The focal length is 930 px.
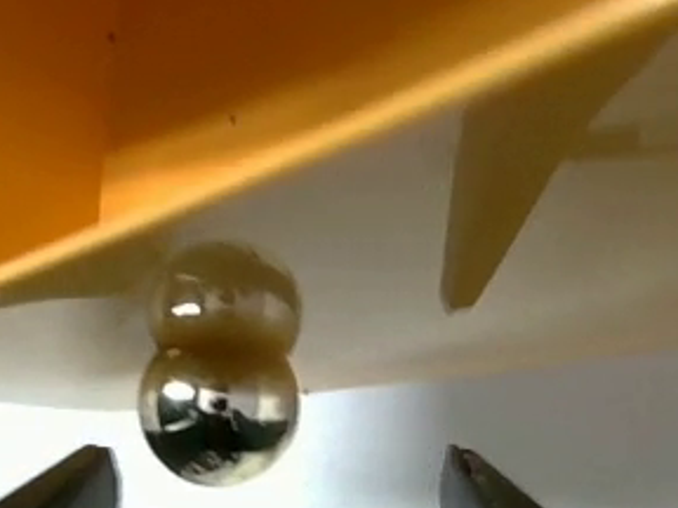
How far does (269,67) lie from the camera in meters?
0.22

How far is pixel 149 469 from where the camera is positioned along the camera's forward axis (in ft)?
1.28

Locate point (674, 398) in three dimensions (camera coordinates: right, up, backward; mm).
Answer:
(81, -35, -223)

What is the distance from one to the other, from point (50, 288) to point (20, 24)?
14.1 centimetres

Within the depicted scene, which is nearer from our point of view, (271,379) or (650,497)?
(271,379)

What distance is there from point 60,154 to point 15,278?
0.439ft

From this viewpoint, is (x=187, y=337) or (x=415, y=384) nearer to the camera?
(x=187, y=337)

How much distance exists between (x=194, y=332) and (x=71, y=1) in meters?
0.16

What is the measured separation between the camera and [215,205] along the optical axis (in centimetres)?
9.4

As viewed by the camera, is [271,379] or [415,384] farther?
[415,384]

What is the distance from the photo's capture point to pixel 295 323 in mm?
131

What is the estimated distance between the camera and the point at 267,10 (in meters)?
0.22

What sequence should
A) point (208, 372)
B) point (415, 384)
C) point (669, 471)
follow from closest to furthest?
point (208, 372) → point (669, 471) → point (415, 384)

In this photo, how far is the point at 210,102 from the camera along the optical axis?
0.23m

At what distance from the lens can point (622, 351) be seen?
0.772 feet

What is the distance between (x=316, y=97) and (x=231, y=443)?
10.3 cm

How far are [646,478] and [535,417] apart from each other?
0.04m

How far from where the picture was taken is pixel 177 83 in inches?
9.47

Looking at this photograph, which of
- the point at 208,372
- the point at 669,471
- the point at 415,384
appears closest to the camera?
the point at 208,372

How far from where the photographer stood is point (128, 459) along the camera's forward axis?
1.316ft

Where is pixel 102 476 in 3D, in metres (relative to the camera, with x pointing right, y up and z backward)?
(-0.035, -0.033, -0.133)

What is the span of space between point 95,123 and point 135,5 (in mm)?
34

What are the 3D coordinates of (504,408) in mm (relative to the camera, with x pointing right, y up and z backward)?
(47, -44, -259)
